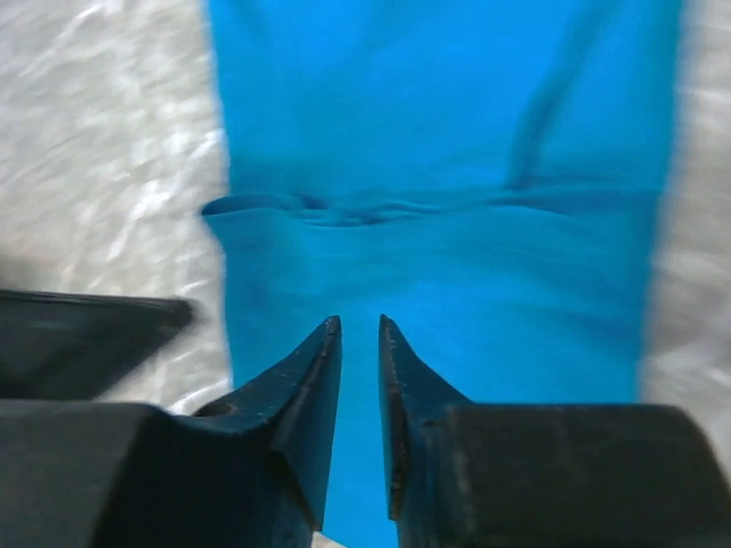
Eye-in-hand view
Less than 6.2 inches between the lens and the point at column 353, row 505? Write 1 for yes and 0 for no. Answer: 0
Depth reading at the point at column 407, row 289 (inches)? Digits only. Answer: 8.8
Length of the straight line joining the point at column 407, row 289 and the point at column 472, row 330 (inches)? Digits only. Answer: 1.5
